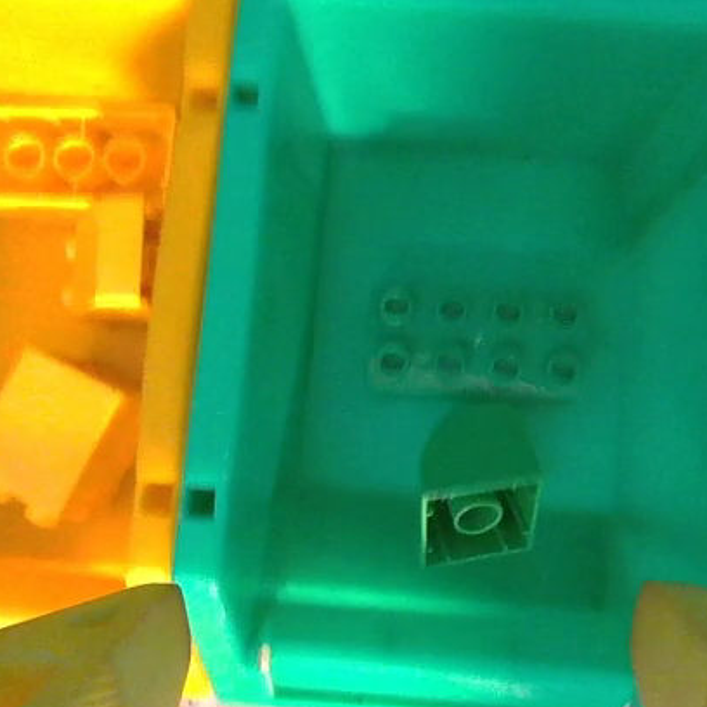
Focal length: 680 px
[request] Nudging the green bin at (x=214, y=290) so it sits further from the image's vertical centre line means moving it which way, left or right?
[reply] Left
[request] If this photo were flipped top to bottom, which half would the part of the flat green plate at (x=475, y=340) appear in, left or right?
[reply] Right
